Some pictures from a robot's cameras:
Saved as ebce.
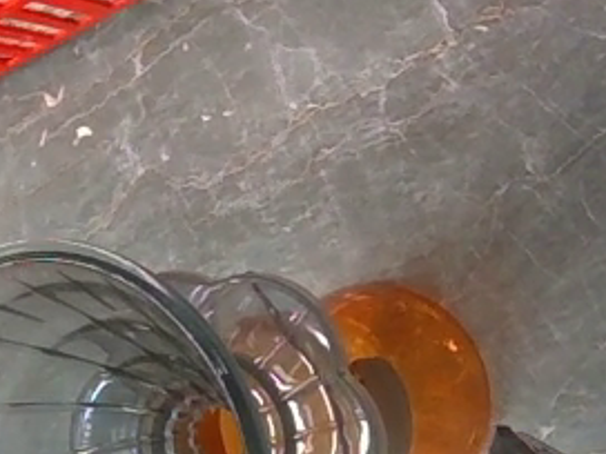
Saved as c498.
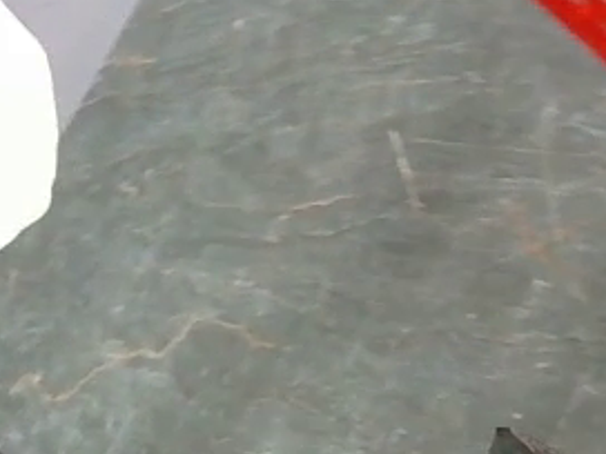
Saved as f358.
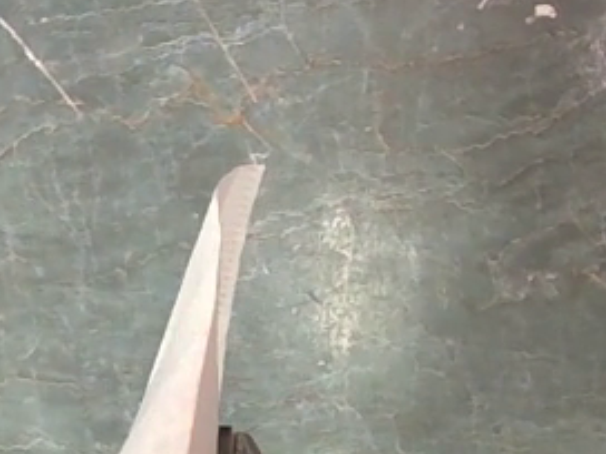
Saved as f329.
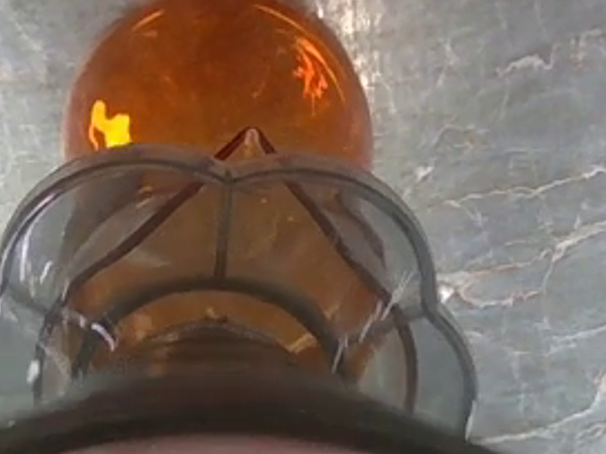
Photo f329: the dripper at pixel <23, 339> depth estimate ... 15.2 cm
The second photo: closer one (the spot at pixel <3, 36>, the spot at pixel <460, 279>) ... the spot at pixel <3, 36>
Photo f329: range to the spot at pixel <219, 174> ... 15.2 cm
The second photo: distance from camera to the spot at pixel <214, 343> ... 61.5 cm
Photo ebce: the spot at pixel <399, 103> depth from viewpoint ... 38.4 cm
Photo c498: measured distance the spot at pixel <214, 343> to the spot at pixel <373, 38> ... 22.3 cm
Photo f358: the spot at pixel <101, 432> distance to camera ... 45.6 cm
